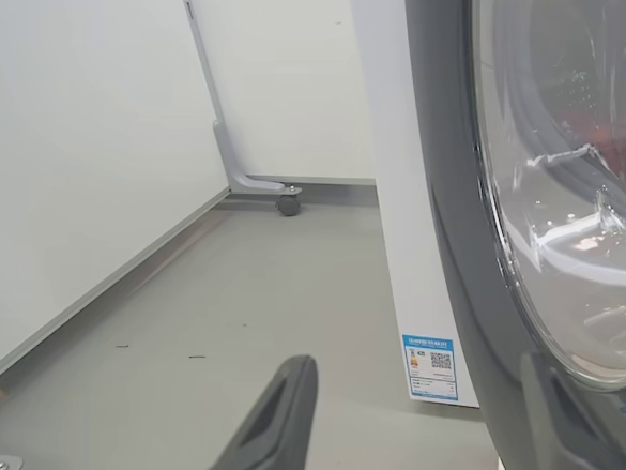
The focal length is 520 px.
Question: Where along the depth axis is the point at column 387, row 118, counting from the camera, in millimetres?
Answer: about 497 mm

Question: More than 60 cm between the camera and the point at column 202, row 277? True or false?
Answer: true

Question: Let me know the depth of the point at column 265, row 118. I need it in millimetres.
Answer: about 1314 mm

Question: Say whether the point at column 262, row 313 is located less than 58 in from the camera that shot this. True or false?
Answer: true

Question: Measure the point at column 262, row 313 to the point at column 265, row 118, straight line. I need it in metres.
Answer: about 0.523 m

